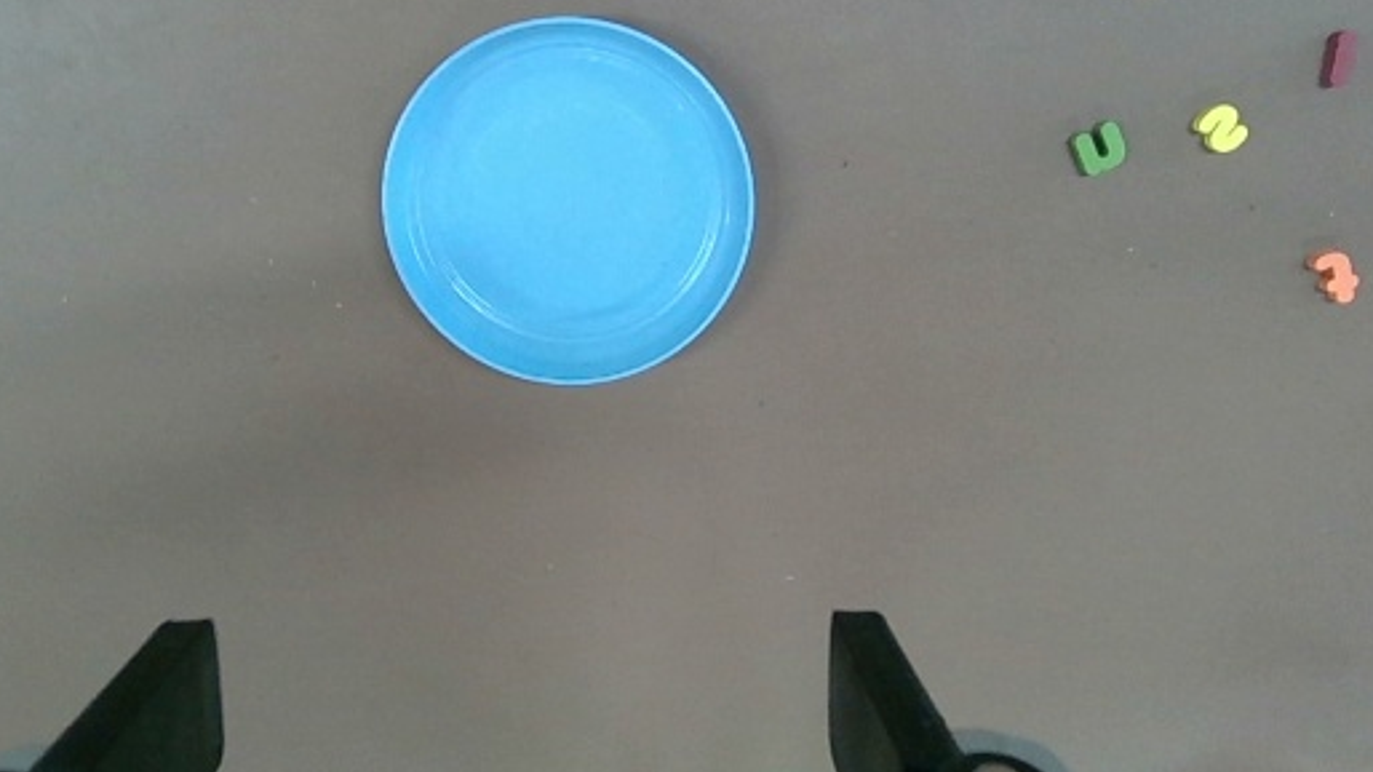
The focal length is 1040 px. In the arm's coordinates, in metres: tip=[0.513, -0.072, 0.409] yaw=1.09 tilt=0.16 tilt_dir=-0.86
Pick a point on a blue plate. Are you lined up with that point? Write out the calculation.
Blue plate: at (567, 199)
Spot straight below the gripper: (622, 184)
Gap right in the image ≈ -0.030 m
Gap up in the image ≈ -0.008 m
Image right, in the arm's axes = (cos(yaw), sin(yaw)) = (cos(1.09), sin(1.09)) = (0.462, 0.887)
Image up, in the arm's axes = (-sin(yaw), cos(yaw)) = (-0.887, 0.462)
Move = gap right × image right + gap up × image up = -0.030 × (0.462, 0.887) + (-0.008) × (-0.887, 0.462) = (-0.007, -0.030) m
Goal = tip + move = (0.513, -0.072) + (-0.007, -0.030) = (0.506, -0.102) m
Distance to move = √((-0.007)² + (-0.030)²) = 0.031 m
Lined up (within 0.02 m)? 0.031 ≥ 0.02, so no
